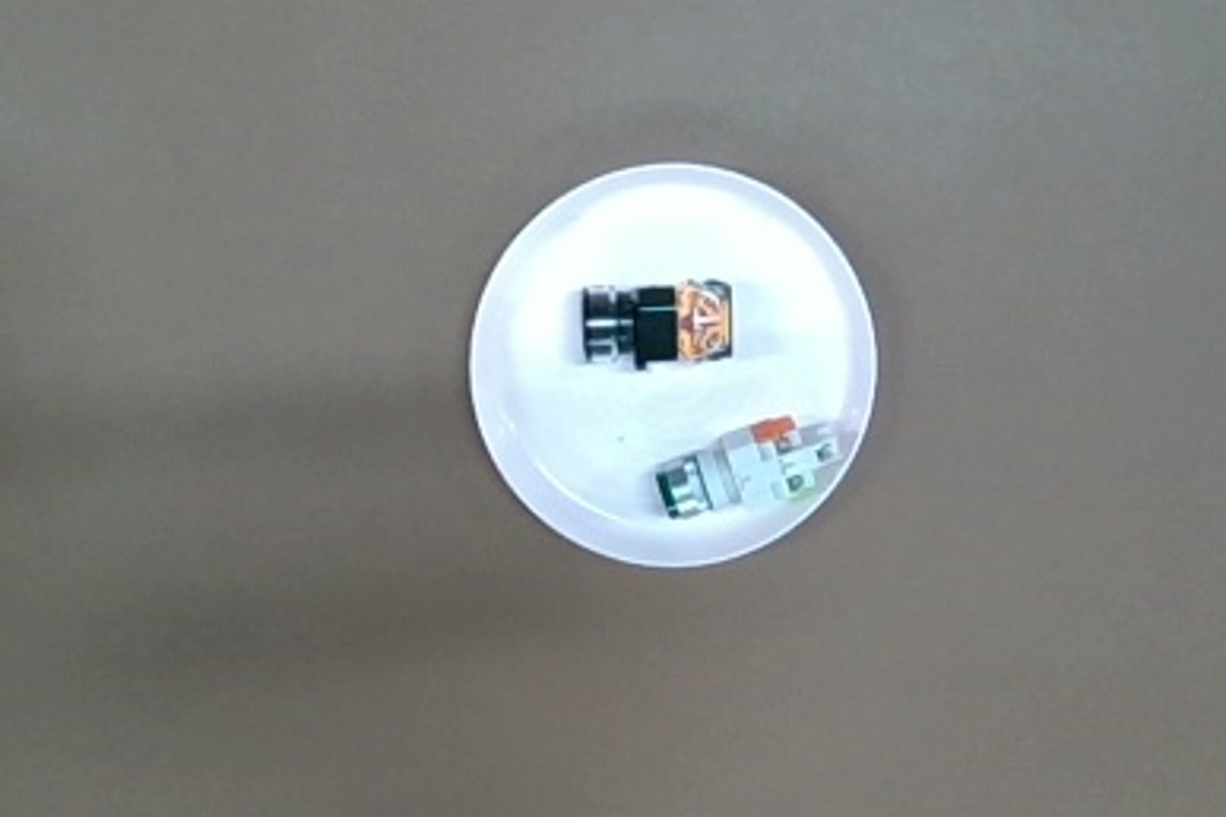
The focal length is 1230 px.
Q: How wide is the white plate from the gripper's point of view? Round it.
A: 19 cm.
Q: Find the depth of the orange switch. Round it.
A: 54 cm.
